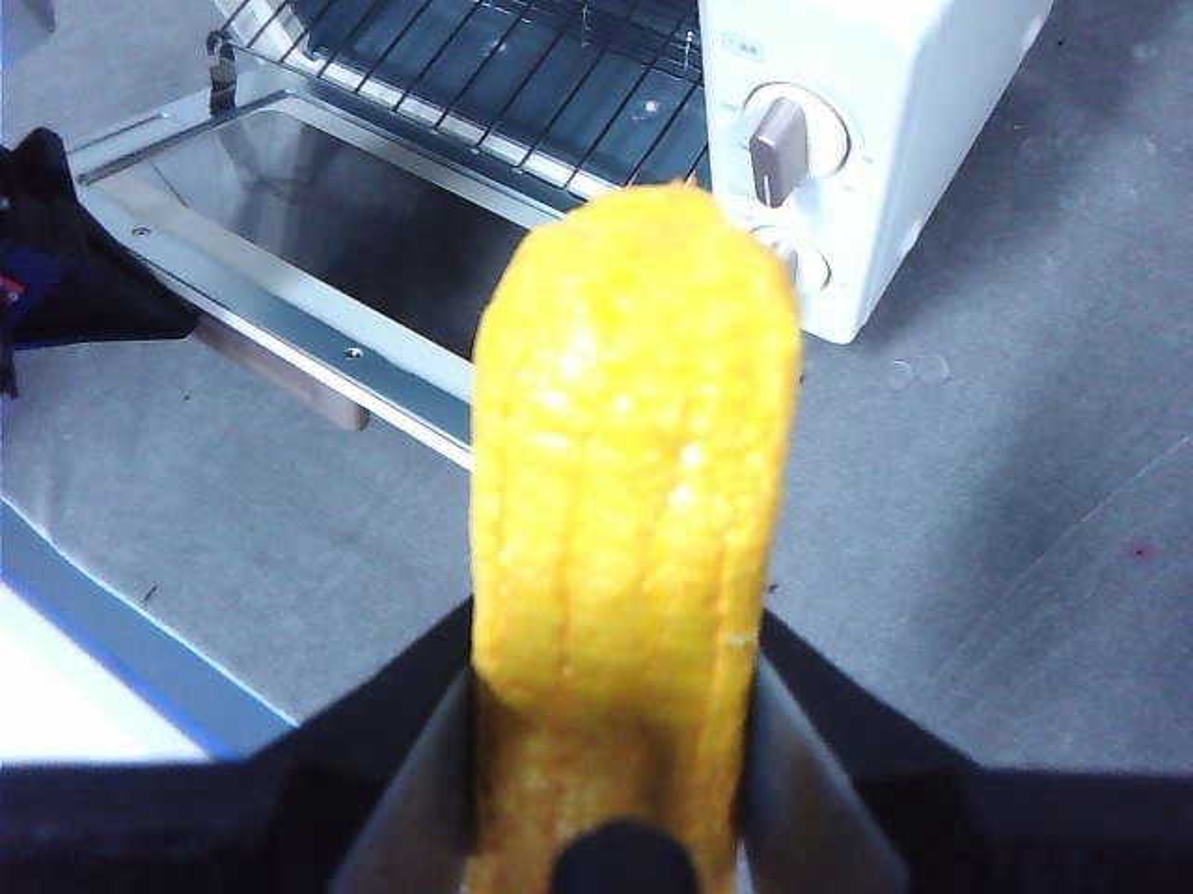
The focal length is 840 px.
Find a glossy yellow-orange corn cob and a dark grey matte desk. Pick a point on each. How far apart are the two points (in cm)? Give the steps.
Glossy yellow-orange corn cob: pixel (630, 542), depth ≈ 8.9 cm
Dark grey matte desk: pixel (1007, 483), depth ≈ 37.2 cm
Gap in the image plane ≈ 17.2 cm
Depth gap = 37.2 − 8.9 = 28.3 cm
Straight-line distance = √(gap in the image plane² + depth gap²) = √(17.2² + 28.3²) = 33.1 cm
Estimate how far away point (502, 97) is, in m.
0.458
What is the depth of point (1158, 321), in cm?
38.7
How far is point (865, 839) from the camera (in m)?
0.076
